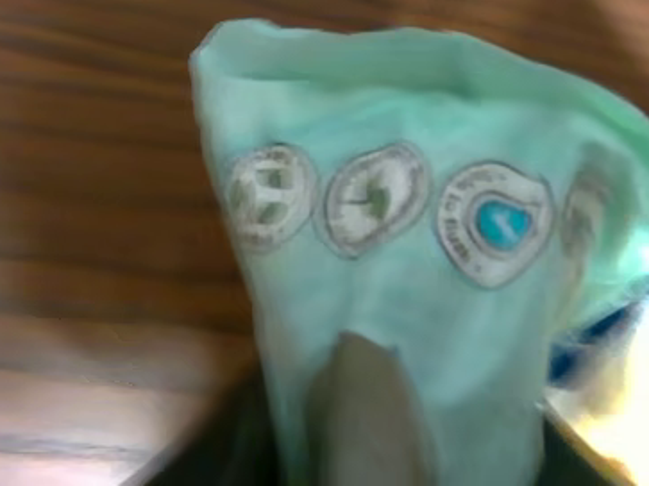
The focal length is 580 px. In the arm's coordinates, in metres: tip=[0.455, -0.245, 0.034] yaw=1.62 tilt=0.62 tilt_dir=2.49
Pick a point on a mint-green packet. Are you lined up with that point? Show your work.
Mint-green packet: at (463, 201)
Where the gripper would land if lowered vertically: (301, 321)
Offset right in the picture ≈ 0.019 m
Offset up in the picture ≈ 0.027 m
Picture right, in the arm's axes = (cos(yaw), sin(yaw)) = (cos(1.62), sin(1.62)) = (-0.049, 0.999)
Picture up, in the arm's axes = (-sin(yaw), cos(yaw)) = (-0.999, -0.049)
Move = offset right × picture right + offset up × picture up = 0.019 × (-0.049, 0.999) + 0.027 × (-0.999, -0.049) = (-0.028, 0.018) m
New position = tip + move = (0.455, -0.245) + (-0.028, 0.018) = (0.427, -0.227) m
Length of the move = √((-0.028)² + 0.018²) = 0.033 m
Lined up (within 0.02 m)? 0.033 ≥ 0.02, so no
